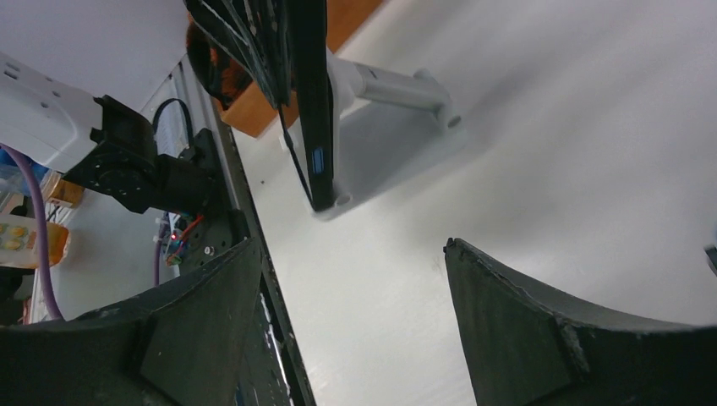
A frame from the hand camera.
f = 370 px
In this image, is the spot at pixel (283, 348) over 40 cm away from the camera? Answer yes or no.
No.
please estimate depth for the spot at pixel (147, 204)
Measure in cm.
37.6 cm.
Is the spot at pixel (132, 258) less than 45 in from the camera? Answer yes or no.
Yes.
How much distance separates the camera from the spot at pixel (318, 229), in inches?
13.2 in.
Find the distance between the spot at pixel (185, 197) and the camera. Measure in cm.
40.4 cm.
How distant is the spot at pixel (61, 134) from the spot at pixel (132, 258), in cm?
27.7 cm.
